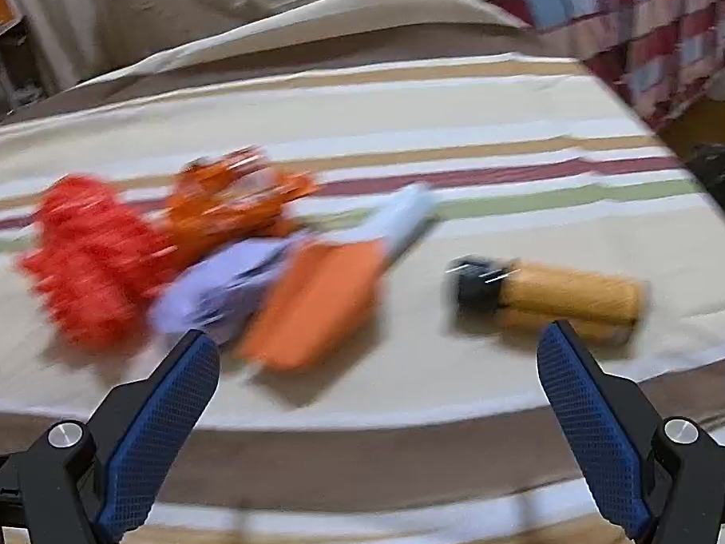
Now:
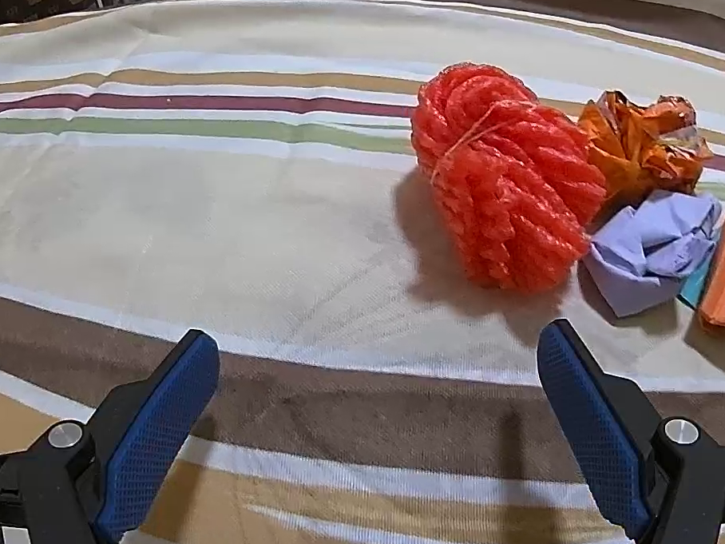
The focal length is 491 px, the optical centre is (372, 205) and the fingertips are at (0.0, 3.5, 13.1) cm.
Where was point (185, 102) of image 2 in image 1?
out of view
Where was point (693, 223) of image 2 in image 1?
[249, 267]
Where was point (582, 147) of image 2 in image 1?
[128, 225]
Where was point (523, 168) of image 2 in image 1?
[68, 258]
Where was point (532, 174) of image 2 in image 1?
[74, 261]
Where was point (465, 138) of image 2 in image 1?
[47, 240]
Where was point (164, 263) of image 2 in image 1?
out of view
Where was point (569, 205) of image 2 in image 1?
[113, 278]
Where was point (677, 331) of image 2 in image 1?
[243, 370]
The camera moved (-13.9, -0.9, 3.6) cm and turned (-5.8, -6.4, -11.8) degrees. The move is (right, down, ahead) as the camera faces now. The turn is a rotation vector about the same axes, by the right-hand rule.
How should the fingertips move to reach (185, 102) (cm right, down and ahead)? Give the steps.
Match in image 1: out of view, so can't triangulate
Depth by eye ≈ 22.0 cm
Right of the camera ≈ -9.0 cm
Down from the camera ≈ -4.9 cm
Offset = (right, down, depth) - fingertips = (-9.0, -4.9, 22.0) - (0.0, 3.5, 13.1) = (-9.0, -8.4, 8.9) cm
Would the fingertips close on that exact spot? no
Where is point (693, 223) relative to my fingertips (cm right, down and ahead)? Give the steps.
Match in image 1: (249, 267)
Lens distortion: too large to triangulate
Depth by eye ≈ 14.4 cm
Right of the camera ≈ 11.2 cm
Down from the camera ≈ 0.6 cm
Offset = (right, down, depth) - fingertips = (11.2, 0.6, 14.4) - (0.0, 3.5, 13.1) = (11.2, -2.9, 1.3) cm
Would the fingertips close on that exact spot? no
